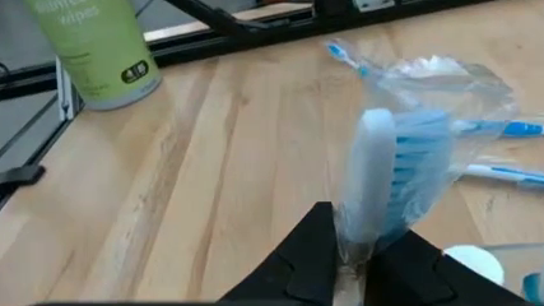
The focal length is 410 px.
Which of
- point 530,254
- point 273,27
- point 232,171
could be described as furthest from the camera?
point 273,27

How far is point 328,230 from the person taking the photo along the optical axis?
0.084 meters

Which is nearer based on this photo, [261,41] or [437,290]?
[437,290]

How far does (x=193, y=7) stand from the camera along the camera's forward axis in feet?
1.848

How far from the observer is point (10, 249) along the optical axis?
14.32 inches

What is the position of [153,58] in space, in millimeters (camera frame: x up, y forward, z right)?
(128, 563, -159)

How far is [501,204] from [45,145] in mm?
486

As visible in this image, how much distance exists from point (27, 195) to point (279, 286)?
0.439 metres

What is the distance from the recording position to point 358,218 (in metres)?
0.074

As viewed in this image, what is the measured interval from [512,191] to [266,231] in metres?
0.177

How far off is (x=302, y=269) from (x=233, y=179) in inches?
11.74

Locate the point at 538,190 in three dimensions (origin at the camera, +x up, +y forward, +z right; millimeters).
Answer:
(-26, 268, 183)

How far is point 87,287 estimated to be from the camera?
1.005 feet

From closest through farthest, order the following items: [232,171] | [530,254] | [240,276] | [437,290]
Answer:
[437,290], [530,254], [240,276], [232,171]

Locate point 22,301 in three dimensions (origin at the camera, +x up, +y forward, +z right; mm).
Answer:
(-108, 312, -181)

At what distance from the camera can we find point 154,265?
0.307 metres

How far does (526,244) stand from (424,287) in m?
0.225

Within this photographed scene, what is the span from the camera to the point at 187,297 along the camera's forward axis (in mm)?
277

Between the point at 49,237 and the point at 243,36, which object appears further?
the point at 243,36

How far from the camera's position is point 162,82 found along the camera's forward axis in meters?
0.571

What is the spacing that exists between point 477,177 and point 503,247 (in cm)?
6.4

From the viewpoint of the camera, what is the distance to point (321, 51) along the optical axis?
0.526m

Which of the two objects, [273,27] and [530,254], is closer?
[530,254]
